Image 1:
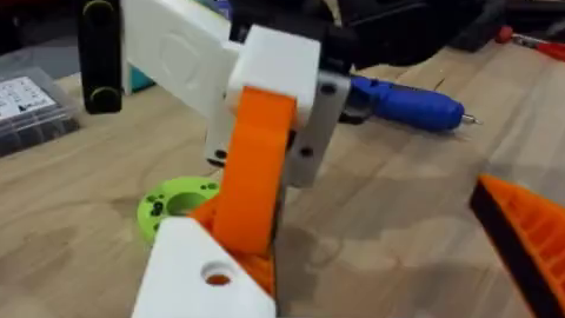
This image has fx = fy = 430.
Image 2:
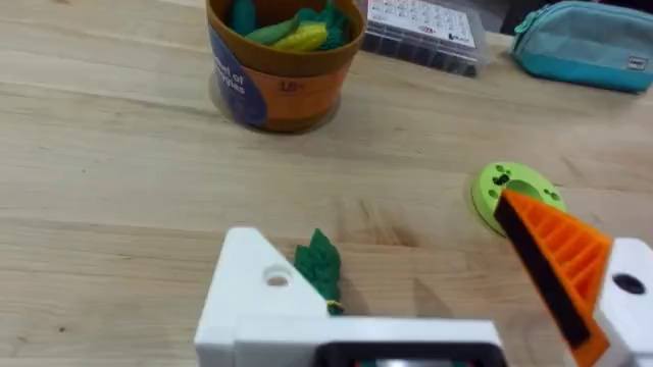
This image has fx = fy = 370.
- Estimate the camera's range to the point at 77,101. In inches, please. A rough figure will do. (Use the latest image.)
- 13 inches
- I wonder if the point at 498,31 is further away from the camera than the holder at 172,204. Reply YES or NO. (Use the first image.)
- YES
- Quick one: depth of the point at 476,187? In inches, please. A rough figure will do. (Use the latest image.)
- 14 inches
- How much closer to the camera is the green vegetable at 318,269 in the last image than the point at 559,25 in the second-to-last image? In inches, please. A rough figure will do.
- 25 inches
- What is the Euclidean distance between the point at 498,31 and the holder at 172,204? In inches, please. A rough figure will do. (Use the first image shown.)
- 29 inches
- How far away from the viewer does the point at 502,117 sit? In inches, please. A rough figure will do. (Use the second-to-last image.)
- 24 inches
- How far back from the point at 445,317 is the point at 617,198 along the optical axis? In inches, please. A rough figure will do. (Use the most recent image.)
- 5 inches
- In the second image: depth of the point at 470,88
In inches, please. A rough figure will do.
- 19 inches
